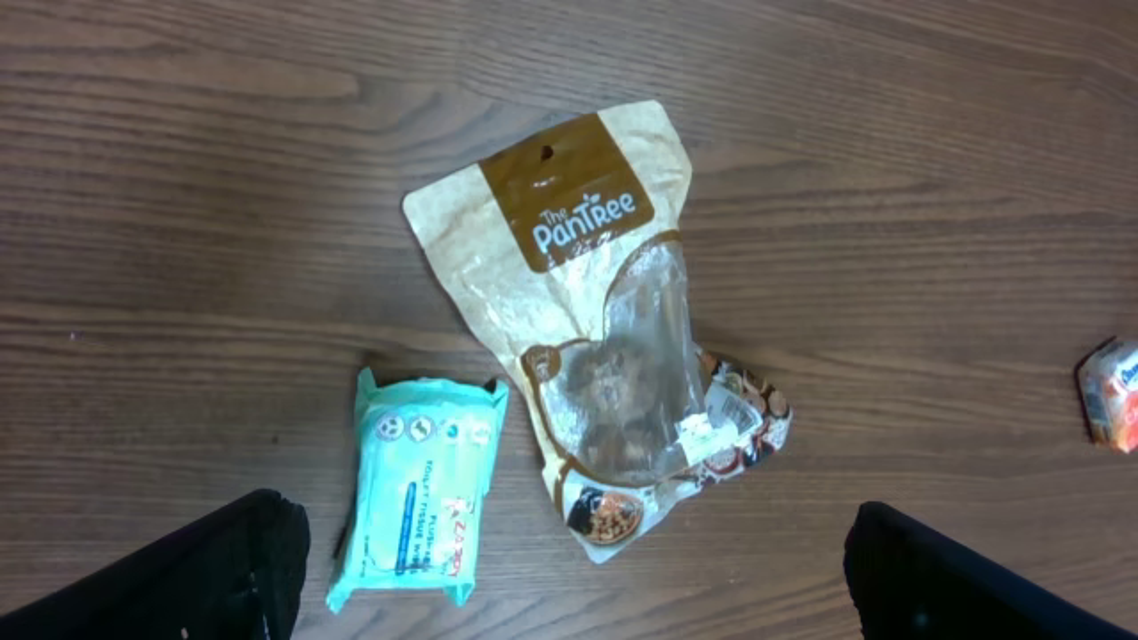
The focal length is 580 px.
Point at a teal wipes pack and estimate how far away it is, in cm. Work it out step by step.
Pixel: (429, 420)
Edge pixels: (405, 588), (434, 380)
Span in pixels = sqrt((434 - 405)^2 + (588 - 380)^2) = 210 px
Physical span: about 10.8 cm
Distance = focal length * physical span / span in pixels = 580 * 10.8 / 210 = 29.8 cm
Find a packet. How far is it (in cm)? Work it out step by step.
Pixel: (1108, 370)
Edge pixels: (1107, 344), (1107, 443)
Span in pixels = 443 - 344 = 99 px
Physical span: about 7.8 cm
Distance = focal length * physical span / span in pixels = 580 * 7.8 / 99 = 45.7 cm
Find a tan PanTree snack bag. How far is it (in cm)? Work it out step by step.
Pixel: (543, 224)
Edge pixels: (524, 141), (698, 487)
Span in pixels = sqrt((698 - 524)^2 + (487 - 141)^2) = 387 px
Physical span: about 20.9 cm
Distance = focal length * physical span / span in pixels = 580 * 20.9 / 387 = 31.3 cm
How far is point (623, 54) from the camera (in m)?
0.315
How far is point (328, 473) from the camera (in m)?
0.304
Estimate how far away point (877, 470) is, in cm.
41.1
